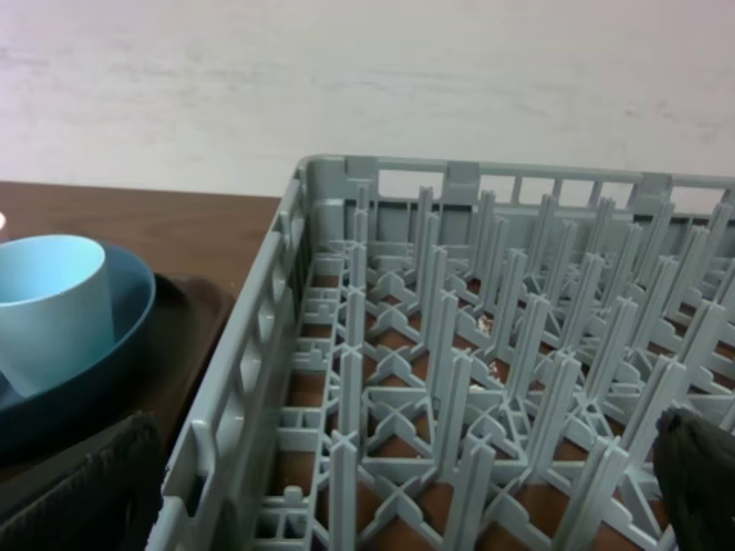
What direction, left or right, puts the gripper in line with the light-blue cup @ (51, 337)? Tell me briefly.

The light-blue cup @ (51, 337) lies to the gripper's left.

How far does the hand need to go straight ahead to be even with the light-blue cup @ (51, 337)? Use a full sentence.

Along the tool axis, the light-blue cup @ (51, 337) sits beyond the tool tip by 16.1 cm.

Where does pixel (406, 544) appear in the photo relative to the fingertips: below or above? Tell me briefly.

Pixel (406, 544) appears below the fingertips in the photo.

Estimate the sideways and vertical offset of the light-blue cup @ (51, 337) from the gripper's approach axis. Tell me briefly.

Move 19.4 cm to the left and 7.5 cm down.

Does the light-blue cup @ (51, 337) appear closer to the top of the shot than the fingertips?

Yes.

